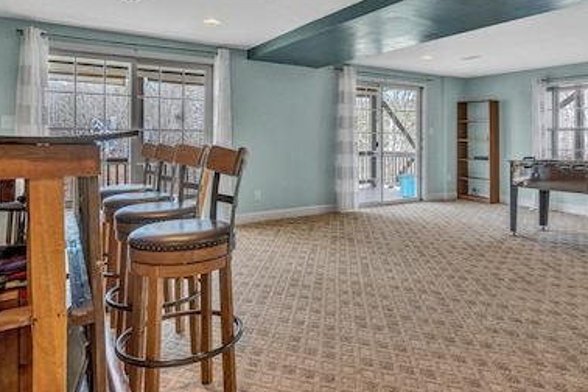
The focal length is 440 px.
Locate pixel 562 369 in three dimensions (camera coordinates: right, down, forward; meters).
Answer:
(1.32, 0.84, 2.09)

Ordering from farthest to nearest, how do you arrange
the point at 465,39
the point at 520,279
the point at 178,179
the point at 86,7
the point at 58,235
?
the point at 465,39 → the point at 86,7 → the point at 520,279 → the point at 178,179 → the point at 58,235

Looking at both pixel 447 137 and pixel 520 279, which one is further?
pixel 447 137

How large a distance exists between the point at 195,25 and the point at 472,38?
124 inches

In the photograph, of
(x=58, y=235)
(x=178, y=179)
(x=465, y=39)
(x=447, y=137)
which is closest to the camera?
(x=58, y=235)

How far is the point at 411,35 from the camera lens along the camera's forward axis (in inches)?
166

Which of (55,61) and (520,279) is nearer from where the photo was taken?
(520,279)

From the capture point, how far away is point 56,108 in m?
5.03

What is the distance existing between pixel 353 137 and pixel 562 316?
4.28m

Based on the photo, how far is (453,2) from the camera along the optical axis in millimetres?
3155

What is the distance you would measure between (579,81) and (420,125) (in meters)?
2.60

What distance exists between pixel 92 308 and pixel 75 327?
0.08 metres

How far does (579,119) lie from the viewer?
21.3 feet

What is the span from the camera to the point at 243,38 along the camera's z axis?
204 inches

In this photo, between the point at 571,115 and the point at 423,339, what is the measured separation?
5959 millimetres

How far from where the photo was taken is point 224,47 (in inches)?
222

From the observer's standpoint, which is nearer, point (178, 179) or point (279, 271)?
point (178, 179)

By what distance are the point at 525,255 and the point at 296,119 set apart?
11.7 ft

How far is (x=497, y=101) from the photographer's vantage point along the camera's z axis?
24.3 ft

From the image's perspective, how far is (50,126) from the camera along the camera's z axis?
16.3 feet

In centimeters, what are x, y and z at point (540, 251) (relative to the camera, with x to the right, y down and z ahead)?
(250, 55, 425)

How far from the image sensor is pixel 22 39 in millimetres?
4675

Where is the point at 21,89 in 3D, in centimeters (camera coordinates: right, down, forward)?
(-268, -109, 463)
